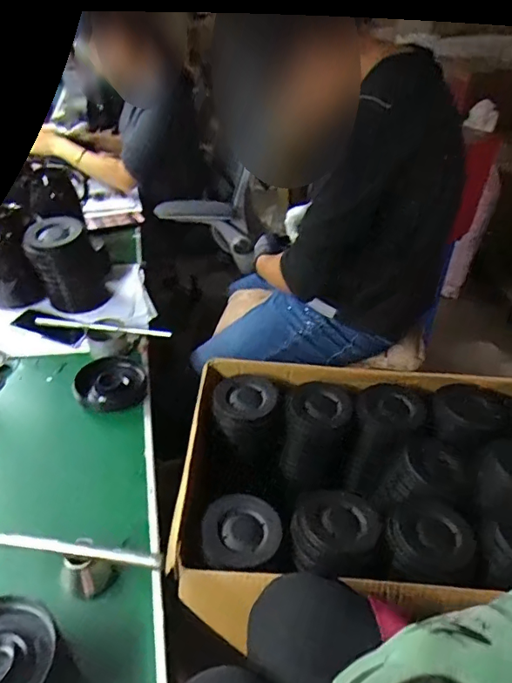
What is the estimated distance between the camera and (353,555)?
0.655 meters

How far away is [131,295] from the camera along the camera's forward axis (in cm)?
113.0

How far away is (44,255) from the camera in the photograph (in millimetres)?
991

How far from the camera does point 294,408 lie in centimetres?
86.4

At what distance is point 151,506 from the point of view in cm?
70.1

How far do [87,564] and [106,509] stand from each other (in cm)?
12.3

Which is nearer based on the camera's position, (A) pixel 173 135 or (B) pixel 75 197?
(B) pixel 75 197

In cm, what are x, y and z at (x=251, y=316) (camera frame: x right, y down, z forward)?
(-1.1, -5.6, 113.0)

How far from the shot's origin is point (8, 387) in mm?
905

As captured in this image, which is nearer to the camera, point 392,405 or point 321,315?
point 392,405

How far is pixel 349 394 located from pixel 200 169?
39.79 inches

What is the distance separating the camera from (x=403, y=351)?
1.109 metres

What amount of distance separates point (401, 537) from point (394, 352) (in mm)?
505

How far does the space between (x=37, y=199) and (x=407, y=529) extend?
1.071m

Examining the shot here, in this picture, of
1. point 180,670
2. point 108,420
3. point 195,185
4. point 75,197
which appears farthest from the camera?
point 195,185

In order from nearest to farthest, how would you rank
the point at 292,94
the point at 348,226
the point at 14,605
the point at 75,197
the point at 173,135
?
the point at 14,605, the point at 292,94, the point at 348,226, the point at 75,197, the point at 173,135

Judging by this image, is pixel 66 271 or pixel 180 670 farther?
pixel 66 271

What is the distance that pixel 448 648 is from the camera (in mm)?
270

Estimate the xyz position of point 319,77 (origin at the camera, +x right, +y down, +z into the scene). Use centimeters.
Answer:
(10.4, -43.5, 81.8)

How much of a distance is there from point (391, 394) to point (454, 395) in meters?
0.109

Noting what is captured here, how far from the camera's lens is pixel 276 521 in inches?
28.04

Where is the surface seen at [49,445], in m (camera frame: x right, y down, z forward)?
(-0.334, 0.168, 0.803)

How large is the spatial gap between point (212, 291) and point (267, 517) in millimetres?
1545
